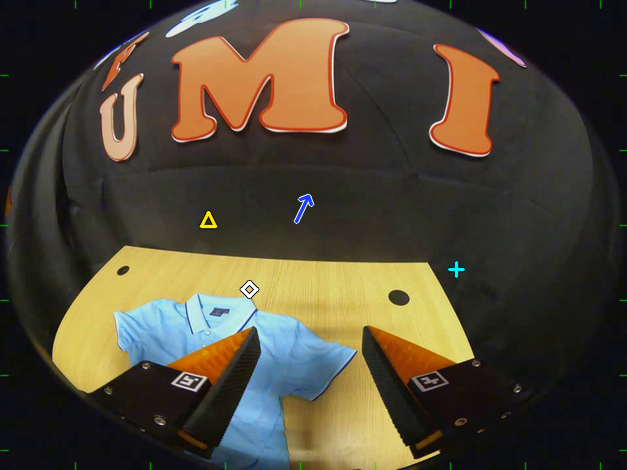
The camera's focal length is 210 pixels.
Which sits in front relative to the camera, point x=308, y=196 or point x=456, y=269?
Point x=308, y=196.

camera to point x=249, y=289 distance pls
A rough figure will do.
~456 mm.

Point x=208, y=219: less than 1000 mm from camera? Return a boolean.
True

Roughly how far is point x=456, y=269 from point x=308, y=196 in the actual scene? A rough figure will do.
~479 mm.

